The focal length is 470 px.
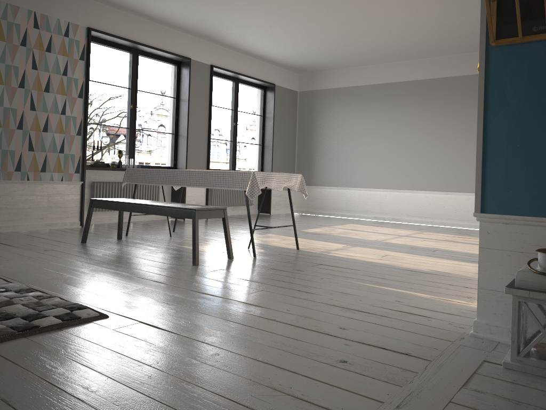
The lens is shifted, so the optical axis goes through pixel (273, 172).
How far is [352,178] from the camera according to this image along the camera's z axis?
937cm

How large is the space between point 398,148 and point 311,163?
1926mm

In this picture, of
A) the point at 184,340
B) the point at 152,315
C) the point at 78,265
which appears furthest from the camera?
the point at 78,265

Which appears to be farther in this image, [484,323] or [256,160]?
[256,160]

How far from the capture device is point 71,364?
5.84 feet

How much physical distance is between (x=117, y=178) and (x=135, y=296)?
4.46 m

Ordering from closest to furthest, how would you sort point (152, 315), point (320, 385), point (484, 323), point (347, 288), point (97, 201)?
point (320, 385)
point (484, 323)
point (152, 315)
point (347, 288)
point (97, 201)

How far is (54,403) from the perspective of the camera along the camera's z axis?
148 centimetres

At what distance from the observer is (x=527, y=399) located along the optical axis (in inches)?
63.9

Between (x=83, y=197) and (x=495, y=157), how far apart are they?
5292 millimetres

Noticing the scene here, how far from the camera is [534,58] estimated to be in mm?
2180

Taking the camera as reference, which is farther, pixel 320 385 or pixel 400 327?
pixel 400 327

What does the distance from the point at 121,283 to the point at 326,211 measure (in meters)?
6.90

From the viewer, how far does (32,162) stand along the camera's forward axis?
18.6ft

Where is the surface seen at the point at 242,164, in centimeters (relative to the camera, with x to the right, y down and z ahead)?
(-366, -96, 5631)

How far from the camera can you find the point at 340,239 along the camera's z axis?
229 inches

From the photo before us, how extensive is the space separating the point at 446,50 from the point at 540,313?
22.7 feet

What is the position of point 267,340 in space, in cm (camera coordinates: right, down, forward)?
(-3, 76, 213)

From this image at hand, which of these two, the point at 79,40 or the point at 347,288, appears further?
the point at 79,40

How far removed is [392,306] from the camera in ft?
9.09

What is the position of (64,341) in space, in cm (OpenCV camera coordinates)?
(-89, 72, 201)

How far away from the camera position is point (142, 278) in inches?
130

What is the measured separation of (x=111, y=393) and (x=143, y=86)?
45460mm
